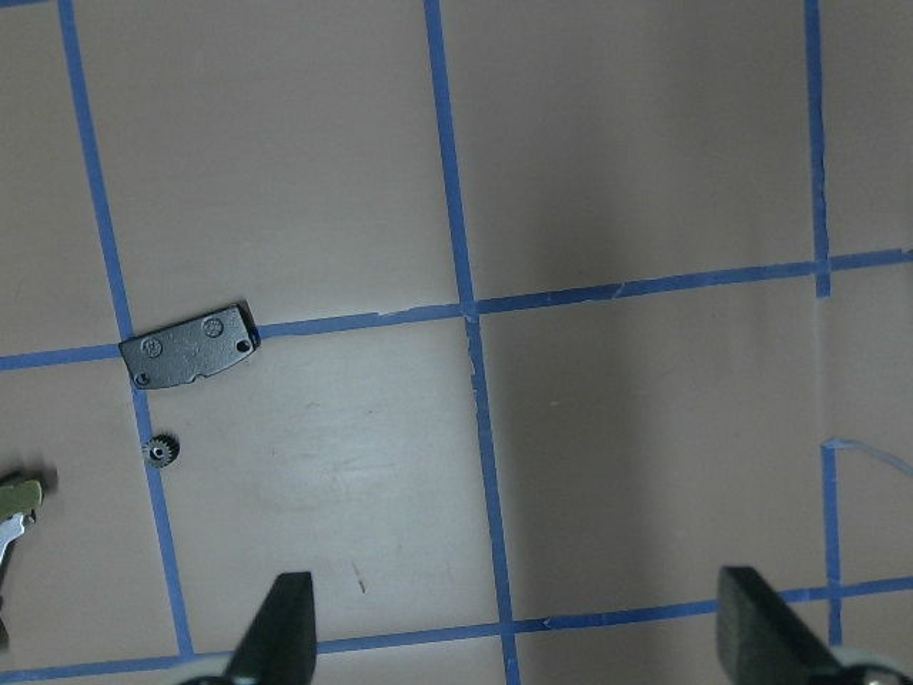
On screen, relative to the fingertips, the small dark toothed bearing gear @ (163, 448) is higher.
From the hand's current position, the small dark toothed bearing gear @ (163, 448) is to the left.
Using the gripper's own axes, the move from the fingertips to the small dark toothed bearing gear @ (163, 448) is 0.225 m left, 0.050 m down and 0.302 m forward.
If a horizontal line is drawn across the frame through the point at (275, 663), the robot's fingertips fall above it.
